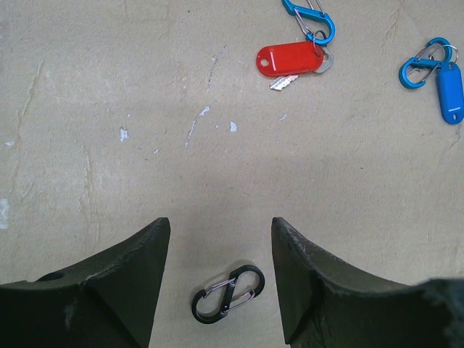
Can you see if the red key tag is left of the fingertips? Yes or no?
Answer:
No.
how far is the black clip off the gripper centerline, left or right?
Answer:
0.3 cm right.
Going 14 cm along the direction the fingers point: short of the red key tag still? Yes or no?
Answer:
No.
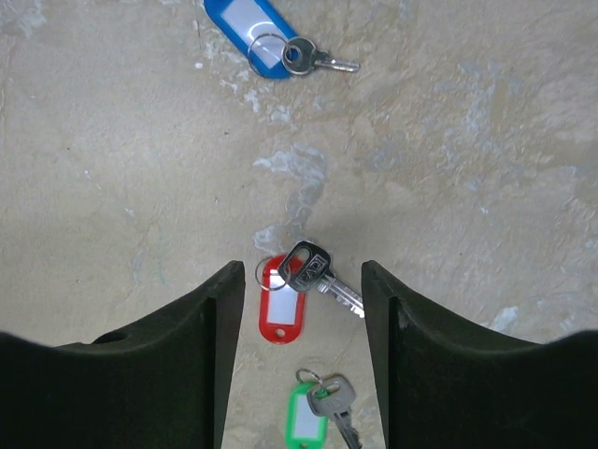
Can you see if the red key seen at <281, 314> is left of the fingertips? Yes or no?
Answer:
Yes.
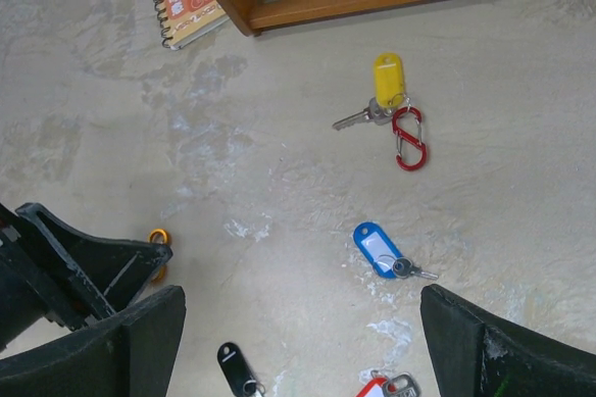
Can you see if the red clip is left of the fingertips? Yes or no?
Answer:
No.
